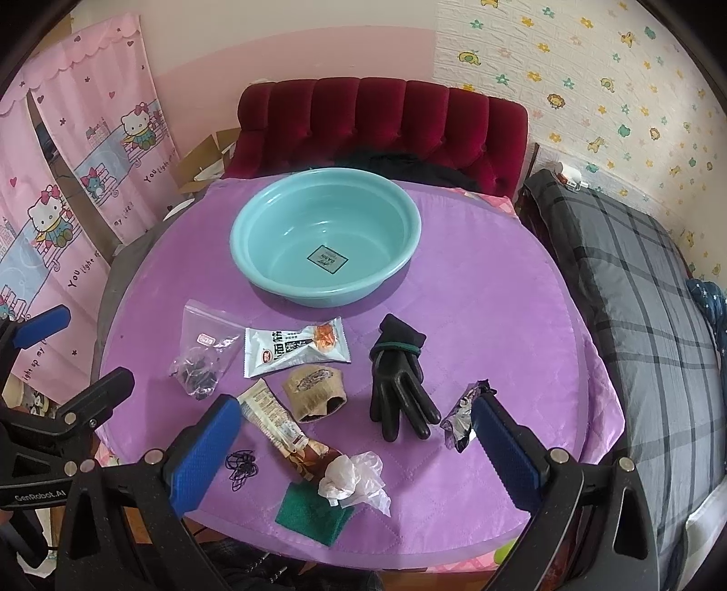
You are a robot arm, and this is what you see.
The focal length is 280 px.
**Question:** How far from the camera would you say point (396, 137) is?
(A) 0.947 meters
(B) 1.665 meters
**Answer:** (A) 0.947 meters

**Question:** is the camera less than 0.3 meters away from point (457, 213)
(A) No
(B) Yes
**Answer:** (A) No

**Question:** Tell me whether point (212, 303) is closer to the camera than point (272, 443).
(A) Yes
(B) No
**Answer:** (B) No

